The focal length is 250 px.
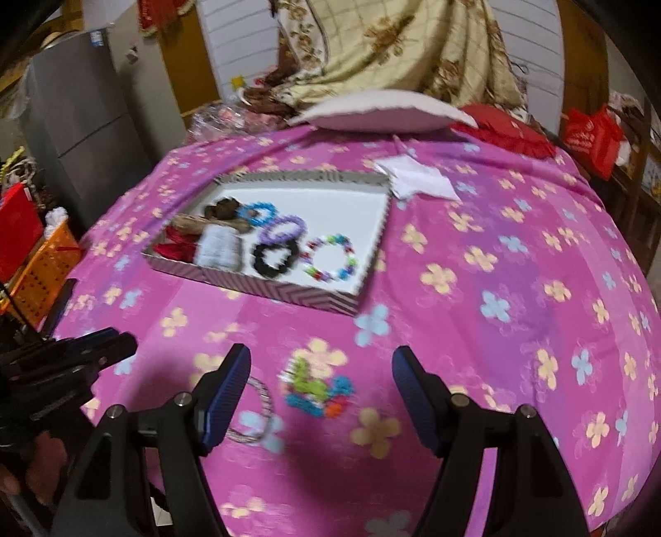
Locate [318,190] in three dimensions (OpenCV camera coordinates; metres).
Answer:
(0.000, -0.154, 0.401)

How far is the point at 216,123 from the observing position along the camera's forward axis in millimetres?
818

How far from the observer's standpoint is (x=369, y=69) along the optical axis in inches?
27.52

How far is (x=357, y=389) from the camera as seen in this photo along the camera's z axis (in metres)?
0.19

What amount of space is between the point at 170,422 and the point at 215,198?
0.47 metres

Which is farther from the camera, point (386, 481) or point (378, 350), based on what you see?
point (378, 350)

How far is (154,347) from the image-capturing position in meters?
0.25

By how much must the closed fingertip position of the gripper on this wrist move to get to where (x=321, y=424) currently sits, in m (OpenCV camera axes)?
(0.001, 0.076, 0.049)

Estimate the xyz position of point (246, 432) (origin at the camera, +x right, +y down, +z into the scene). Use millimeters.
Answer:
(-61, 126, 180)

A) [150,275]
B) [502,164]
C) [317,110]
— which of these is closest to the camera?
[150,275]

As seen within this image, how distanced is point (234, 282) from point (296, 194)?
20.8 cm

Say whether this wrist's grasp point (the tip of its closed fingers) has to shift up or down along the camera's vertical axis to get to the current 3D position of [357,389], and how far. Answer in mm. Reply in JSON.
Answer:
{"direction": "down", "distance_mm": 51}

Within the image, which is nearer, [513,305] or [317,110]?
[513,305]

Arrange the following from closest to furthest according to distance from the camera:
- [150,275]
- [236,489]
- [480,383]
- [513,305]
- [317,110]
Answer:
[236,489] → [480,383] → [513,305] → [150,275] → [317,110]

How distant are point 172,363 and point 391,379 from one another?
22.3 cm

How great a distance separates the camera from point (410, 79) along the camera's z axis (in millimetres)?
637

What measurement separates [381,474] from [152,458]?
21.1 cm

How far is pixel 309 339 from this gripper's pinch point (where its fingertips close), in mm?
105

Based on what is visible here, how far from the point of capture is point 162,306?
0.29m

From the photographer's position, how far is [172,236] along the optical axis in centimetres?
34.6

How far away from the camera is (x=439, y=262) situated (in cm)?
26.6

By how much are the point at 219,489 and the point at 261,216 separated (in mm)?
359

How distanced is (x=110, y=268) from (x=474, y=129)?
0.96 meters

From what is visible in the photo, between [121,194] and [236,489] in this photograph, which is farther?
[121,194]

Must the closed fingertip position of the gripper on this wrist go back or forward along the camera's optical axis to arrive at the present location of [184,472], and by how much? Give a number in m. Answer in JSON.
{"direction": "back", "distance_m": 0.085}

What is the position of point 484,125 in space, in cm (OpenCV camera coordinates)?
(46.2, -43.9, 48.9)

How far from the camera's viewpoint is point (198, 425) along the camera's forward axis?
6.5 cm
